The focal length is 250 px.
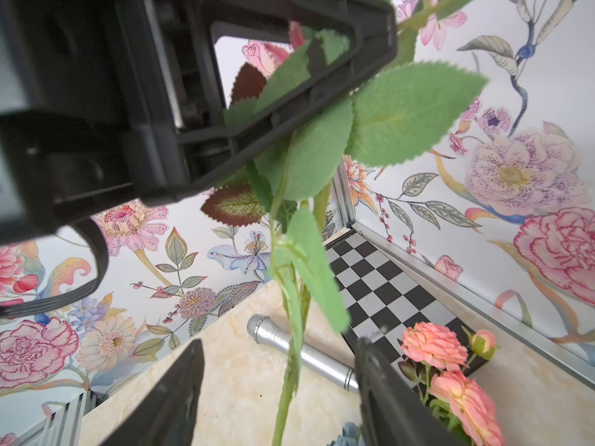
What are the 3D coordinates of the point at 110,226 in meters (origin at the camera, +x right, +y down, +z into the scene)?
(-0.352, 0.006, 0.443)

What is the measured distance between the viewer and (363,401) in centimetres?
9.5

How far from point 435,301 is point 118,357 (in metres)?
0.671

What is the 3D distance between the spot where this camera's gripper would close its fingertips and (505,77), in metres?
0.363

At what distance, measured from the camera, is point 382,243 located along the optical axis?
62.5 cm

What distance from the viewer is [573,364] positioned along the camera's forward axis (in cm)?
37.5

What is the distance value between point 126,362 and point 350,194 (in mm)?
662

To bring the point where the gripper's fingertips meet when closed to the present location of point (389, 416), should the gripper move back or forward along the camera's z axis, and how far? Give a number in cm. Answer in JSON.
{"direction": "back", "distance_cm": 2.1}

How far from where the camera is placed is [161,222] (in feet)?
1.603

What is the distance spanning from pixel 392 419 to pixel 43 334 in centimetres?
66.4

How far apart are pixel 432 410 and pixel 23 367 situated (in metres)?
0.714

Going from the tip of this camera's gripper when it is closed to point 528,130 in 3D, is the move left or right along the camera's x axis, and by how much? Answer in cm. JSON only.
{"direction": "right", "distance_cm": 26.3}

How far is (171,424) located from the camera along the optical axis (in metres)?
0.069

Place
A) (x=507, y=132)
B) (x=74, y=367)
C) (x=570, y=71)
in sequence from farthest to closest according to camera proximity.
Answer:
1. (x=74, y=367)
2. (x=507, y=132)
3. (x=570, y=71)

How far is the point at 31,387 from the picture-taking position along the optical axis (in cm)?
47.9

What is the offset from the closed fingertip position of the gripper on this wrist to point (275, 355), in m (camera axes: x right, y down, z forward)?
(-0.039, 0.189, 0.387)

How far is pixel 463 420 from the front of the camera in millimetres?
288

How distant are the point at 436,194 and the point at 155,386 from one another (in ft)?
1.550

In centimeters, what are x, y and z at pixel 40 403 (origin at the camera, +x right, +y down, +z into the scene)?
(-54.5, 35.7, 50.0)

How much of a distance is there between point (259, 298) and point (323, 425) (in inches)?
10.63

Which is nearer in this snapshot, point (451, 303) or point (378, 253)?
point (451, 303)

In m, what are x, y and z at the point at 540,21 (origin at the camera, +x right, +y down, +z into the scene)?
(0.228, -0.177, 0.247)

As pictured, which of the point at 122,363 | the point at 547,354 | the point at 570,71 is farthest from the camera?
the point at 122,363

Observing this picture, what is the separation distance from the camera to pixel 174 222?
50.1 centimetres

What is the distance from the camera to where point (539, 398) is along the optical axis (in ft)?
1.152

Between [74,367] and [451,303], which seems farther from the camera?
[74,367]
